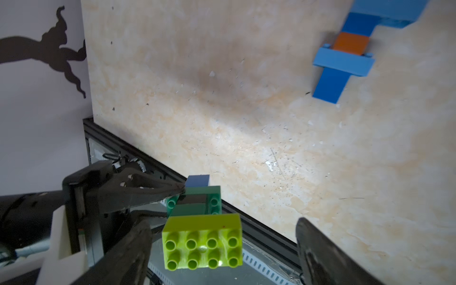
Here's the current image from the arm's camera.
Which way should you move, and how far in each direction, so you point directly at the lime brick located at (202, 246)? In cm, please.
left 2 centimeters, down 4 centimeters

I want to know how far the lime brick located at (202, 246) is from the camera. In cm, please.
around 13 centimeters

